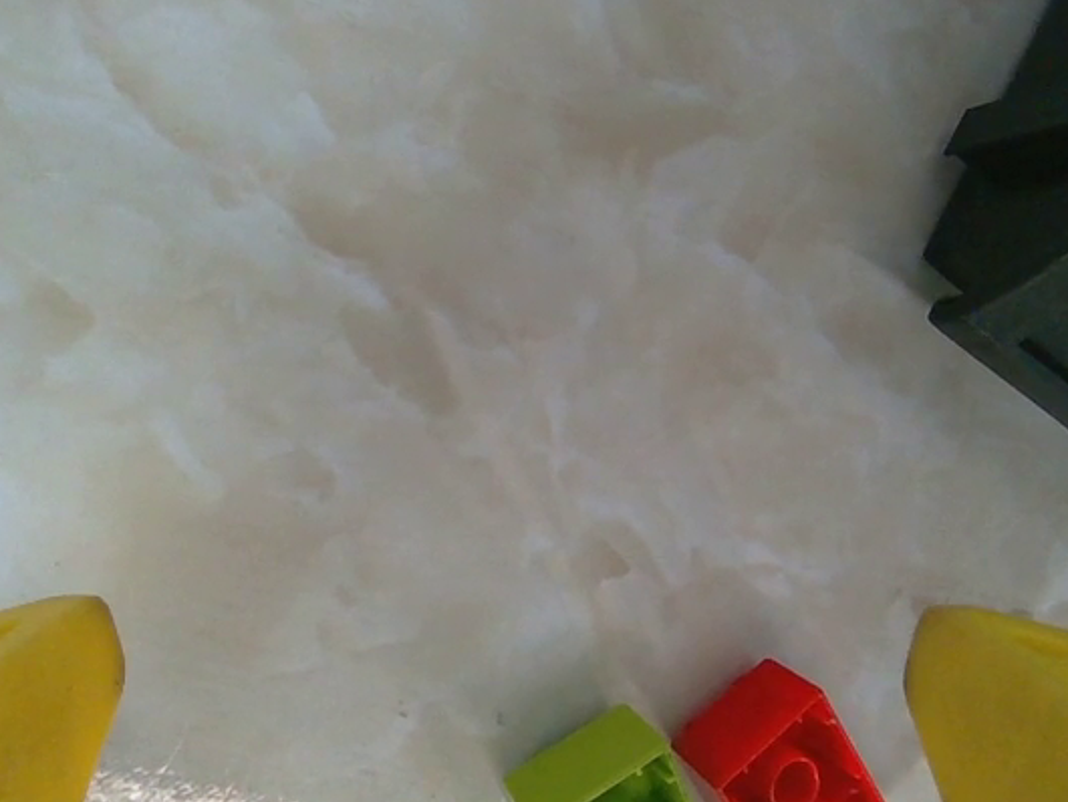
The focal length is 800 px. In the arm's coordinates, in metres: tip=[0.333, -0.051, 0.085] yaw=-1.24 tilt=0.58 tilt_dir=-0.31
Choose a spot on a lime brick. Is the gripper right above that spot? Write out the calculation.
Lime brick: pixel (601, 780)
Where the gripper would land: (381, 521)
Offset right in the image: about 0.039 m
Offset up in the image: about -0.049 m
Image right, in the arm's axes = (cos(yaw), sin(yaw)) = (cos(-1.24), sin(-1.24)) = (0.325, -0.946)
Image up, in the arm's axes = (-sin(yaw), cos(yaw)) = (0.946, 0.325)
Move = offset right * image right + offset up * image up = 0.039 * (0.325, -0.946) + (-0.049) * (0.946, 0.325) = (-0.034, -0.053) m
Goal = tip + move = (0.333, -0.051) + (-0.034, -0.053) = (0.299, -0.104) m
Distance to move = sqrt((-0.034)^2 + (-0.053)^2) = 0.063 m
Lined up (within 0.02 m)? 0.063 >= 0.02, so no
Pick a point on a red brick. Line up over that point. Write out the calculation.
Red brick: pixel (782, 770)
Where the gripper would land: (381, 521)
Offset right in the image: about 0.086 m
Offset up in the image: about -0.057 m
Image right, in the arm's axes = (cos(yaw), sin(yaw)) = (cos(-1.24), sin(-1.24)) = (0.325, -0.946)
Image up, in the arm's axes = (-sin(yaw), cos(yaw)) = (0.946, 0.325)
Move = offset right * image right + offset up * image up = 0.086 * (0.325, -0.946) + (-0.057) * (0.946, 0.325) = (-0.026, -0.100) m
Goal = tip + move = (0.333, -0.051) + (-0.026, -0.100) = (0.307, -0.151) m
Distance to move = sqrt((-0.026)^2 + (-0.100)^2) = 0.103 m
Already lined up (within 0.02 m)? 0.103 >= 0.02, so no
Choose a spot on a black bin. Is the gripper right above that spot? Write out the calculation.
Black bin: pixel (1064, 266)
Where the gripper would land: (381, 521)
Offset right in the image: about 0.126 m
Offset up in the image: about 0.053 m
Image right, in the arm's axes = (cos(yaw), sin(yaw)) = (cos(-1.24), sin(-1.24)) = (0.325, -0.946)
Image up, in the arm's axes = (-sin(yaw), cos(yaw)) = (0.946, 0.325)
Move = offset right * image right + offset up * image up = 0.126 * (0.325, -0.946) + 0.053 * (0.946, 0.325) = (0.091, -0.102) m
Goal = tip + move = (0.333, -0.051) + (0.091, -0.102) = (0.424, -0.153) m
Distance to move = sqrt(0.091^2 + (-0.102)^2) = 0.137 m
Lined up (within 0.02 m)? 0.137 >= 0.02, so no
